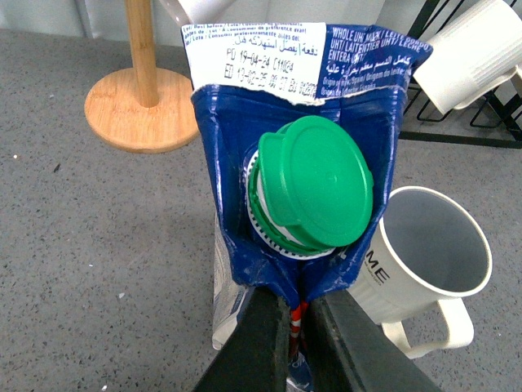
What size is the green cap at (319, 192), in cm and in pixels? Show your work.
Physical size ≈ 3.1 cm
Edge pixels: (289, 123), (342, 245)
Size in the image = √((342 - 289)² + (245 - 123)²) = 133 px
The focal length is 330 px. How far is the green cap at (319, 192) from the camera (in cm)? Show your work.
Distance = focal length × physical size / size in the image = 330 × 3.1 / 133 = 7.7 cm
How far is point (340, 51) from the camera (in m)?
0.09
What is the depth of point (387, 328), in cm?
25.9
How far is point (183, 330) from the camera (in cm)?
24.3
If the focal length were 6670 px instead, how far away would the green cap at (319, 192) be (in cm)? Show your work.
Distance = focal length × physical size / size in the image = 6670 × 3.1 / 133 = 155.5 cm
